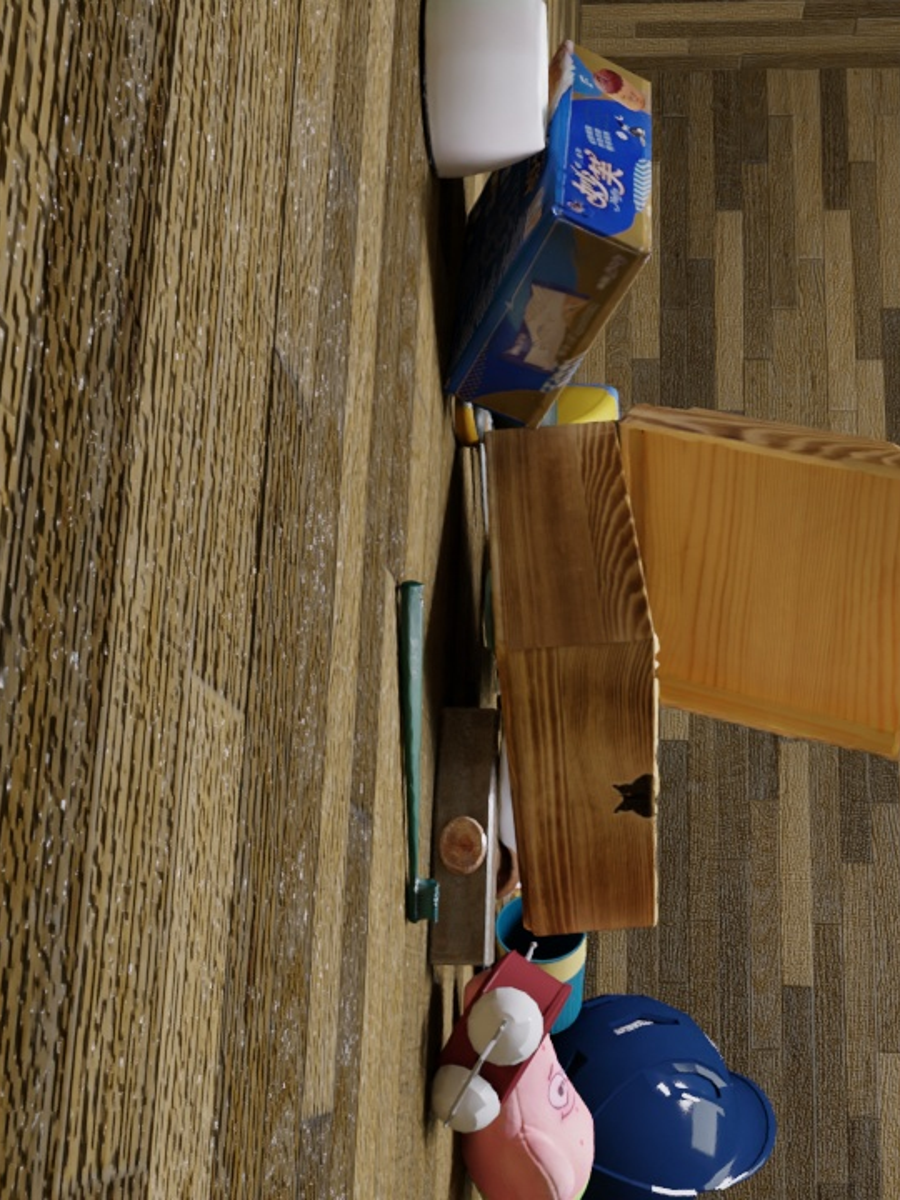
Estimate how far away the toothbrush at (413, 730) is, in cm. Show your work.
Edges: (411, 579), (422, 920)
Actual size across the view: about 17.9 cm
Apparent size = sqrt((422 - 411)^2 + (920 - 579)^2) = 341 px
Focal length: about 1530 px
Distance = focal length * actual size / apparent size = 1530 * 17.9 / 341 = 80.3 cm
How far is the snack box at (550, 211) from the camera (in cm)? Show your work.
Edges: (643, 78), (463, 403)
Actual size across the view: about 23.9 cm
Apparent size = sqrt((643 - 463)^2 + (403 - 78)^2) = 372 px
Distance = focal length * actual size / apparent size = 1530 * 23.9 / 372 = 98.3 cm
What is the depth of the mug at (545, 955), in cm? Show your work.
Edges: (509, 898), (578, 1016)
Actual size across the view: about 12.5 cm
Apparent size = sqrt((578 - 509)^2 + (1016 - 898)^2) = 137 px
Distance = focal length * actual size / apparent size = 1530 * 12.5 / 137 = 139.6 cm
